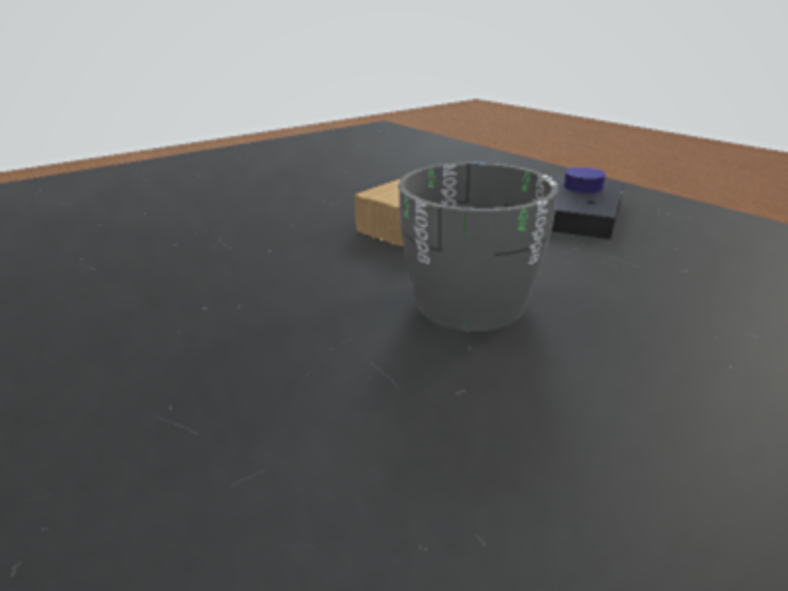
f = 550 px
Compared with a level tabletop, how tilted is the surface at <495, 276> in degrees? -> 82
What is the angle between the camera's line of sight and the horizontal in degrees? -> 29
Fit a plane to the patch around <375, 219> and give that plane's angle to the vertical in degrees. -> 0
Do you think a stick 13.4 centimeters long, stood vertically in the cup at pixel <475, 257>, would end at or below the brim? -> No.
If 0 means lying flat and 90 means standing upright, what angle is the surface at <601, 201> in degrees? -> 1
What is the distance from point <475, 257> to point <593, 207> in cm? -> 18.9
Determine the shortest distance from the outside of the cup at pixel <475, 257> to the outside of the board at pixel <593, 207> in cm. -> 9.2
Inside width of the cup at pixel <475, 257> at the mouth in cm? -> 7.7
